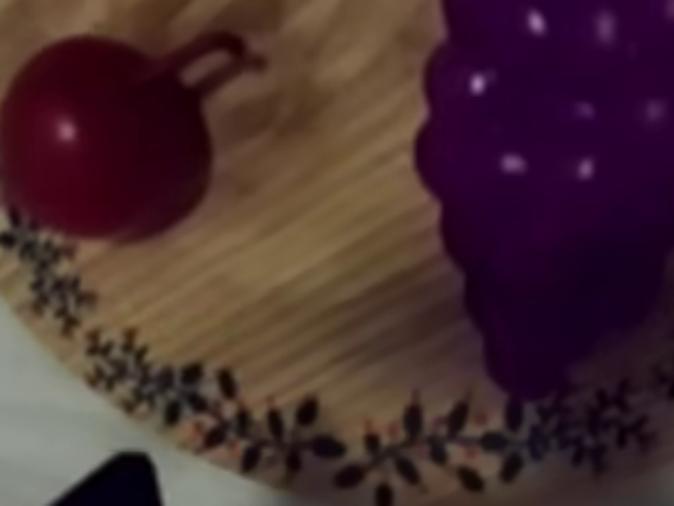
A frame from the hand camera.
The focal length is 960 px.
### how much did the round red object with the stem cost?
Can't tell its price from the photo.

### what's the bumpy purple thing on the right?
It looks like a toy bunch of grapes.

### What's the distance from my viewpoint to the wooden board seen at 238,351? Give it in metres.
0.25 metres.

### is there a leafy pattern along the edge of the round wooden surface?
Yes, a dark leafy pattern runs along its edge.

